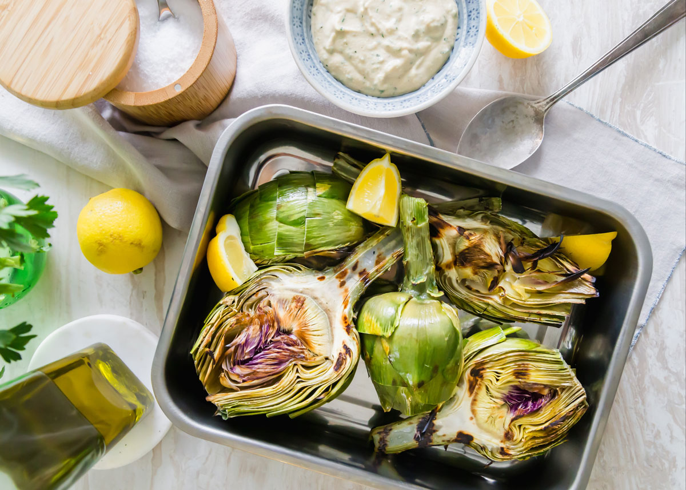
Which is farther from the spot the photo was taken from, the white plate or the artichoke stem located at column 418, row 249?
Answer:
The white plate.
Give an estimate of the distance between the artichoke stem located at column 418, row 249 and the whole lemon located at column 119, row 231.
Answer:
8.2 in.
What's the distance from my viewpoint to the whole grilled artichoke located at column 412, row 329?
Answer:
17.2 in.
Distance of the whole lemon located at column 119, row 231 from the lens?
Answer:
18.8 in.
